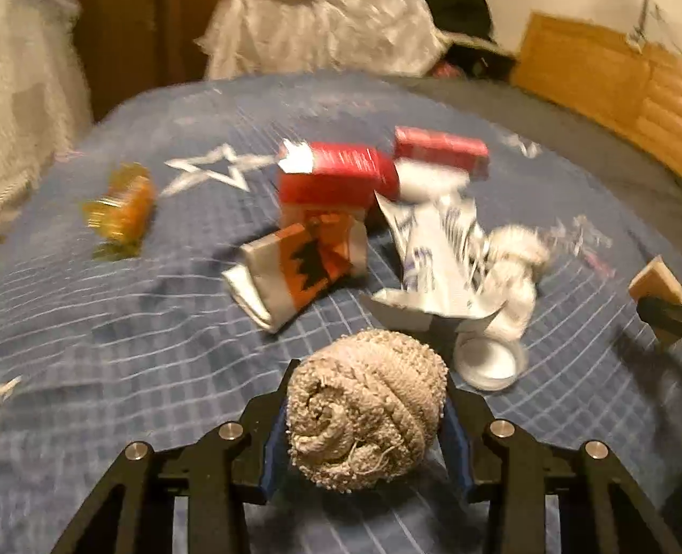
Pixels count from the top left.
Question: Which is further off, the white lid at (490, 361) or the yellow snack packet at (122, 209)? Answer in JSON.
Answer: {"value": "yellow snack packet"}

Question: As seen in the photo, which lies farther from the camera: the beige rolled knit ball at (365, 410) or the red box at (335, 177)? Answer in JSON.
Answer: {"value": "red box"}

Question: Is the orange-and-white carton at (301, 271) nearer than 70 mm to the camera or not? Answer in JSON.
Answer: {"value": false}

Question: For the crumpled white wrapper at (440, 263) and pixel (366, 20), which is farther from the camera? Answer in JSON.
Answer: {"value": "pixel (366, 20)"}

